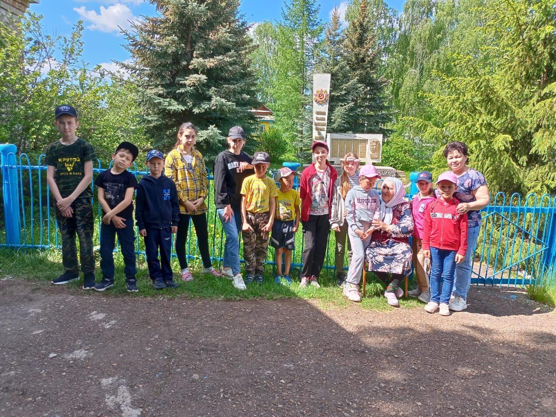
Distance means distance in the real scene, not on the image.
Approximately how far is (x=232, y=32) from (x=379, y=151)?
25.0 ft

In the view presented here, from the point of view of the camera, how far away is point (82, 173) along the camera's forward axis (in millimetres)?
3871

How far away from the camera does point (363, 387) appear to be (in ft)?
8.31

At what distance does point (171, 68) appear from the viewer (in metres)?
11.8

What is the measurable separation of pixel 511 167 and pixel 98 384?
299 inches

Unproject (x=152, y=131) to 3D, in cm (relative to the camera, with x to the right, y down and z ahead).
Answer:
(-440, -269, 1228)

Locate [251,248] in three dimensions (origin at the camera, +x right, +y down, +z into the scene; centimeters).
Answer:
(-32, 49, 430)

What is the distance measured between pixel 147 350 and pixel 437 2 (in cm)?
2885

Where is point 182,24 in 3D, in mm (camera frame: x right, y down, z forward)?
(-3216, -6191, 11750)

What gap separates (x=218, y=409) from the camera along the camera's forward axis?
2.23 m

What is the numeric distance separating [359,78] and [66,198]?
59.6ft

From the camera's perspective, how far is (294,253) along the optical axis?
5.10m

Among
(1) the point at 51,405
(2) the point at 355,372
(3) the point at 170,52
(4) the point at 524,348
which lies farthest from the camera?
(3) the point at 170,52

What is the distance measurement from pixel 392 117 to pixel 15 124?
18375 millimetres

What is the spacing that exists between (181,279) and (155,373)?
1.98 metres

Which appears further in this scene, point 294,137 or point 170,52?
point 294,137

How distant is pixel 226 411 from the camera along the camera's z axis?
2227mm

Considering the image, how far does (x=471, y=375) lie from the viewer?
2746mm

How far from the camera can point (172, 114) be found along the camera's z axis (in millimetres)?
12266

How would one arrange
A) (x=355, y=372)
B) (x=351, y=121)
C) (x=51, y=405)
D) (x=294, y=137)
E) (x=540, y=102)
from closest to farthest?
(x=51, y=405) → (x=355, y=372) → (x=540, y=102) → (x=351, y=121) → (x=294, y=137)

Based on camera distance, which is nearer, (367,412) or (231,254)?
(367,412)

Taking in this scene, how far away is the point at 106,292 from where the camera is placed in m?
3.95

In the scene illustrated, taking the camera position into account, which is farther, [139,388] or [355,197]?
[355,197]
